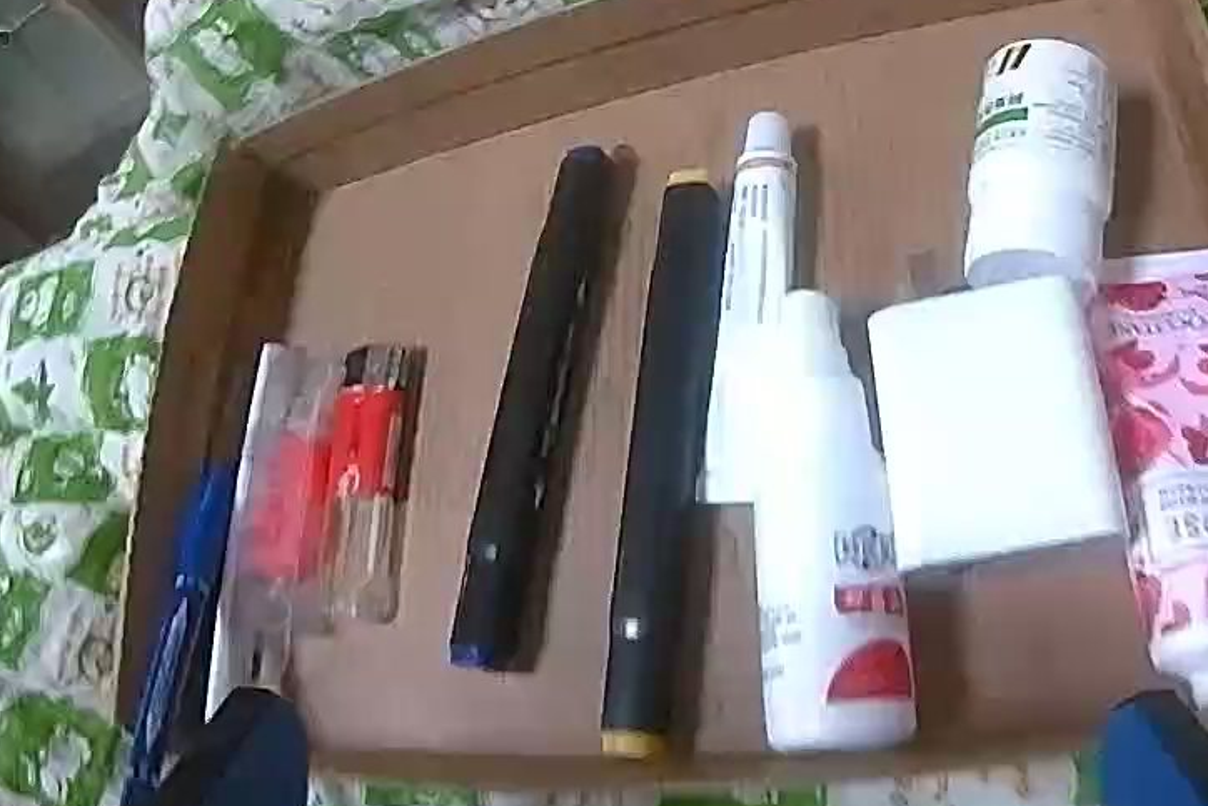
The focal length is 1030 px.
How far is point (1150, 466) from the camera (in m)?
0.19
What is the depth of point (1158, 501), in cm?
18.6
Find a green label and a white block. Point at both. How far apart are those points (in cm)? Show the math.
Green label: pixel (1035, 169), depth ≈ 20.6 cm
White block: pixel (993, 436), depth ≈ 19.2 cm
Gap across the image ≈ 5.8 cm
Depth gap = 20.6 − 19.2 = 1.4 cm
Distance = √(gap across the image² + depth gap²) = √(5.8² + 1.4²) = 6.0 cm
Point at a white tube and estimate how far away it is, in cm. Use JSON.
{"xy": [751, 269], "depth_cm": 24.6}
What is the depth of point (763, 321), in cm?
23.9
